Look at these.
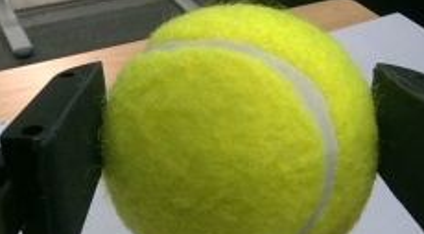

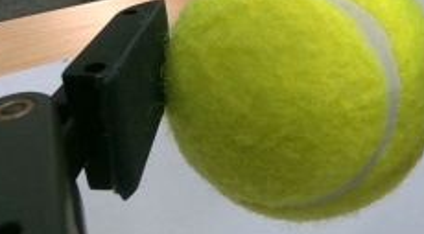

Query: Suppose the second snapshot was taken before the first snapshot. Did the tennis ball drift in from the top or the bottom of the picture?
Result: the top
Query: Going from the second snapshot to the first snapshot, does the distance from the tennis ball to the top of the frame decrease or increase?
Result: increase
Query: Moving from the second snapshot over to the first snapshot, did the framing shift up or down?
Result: up
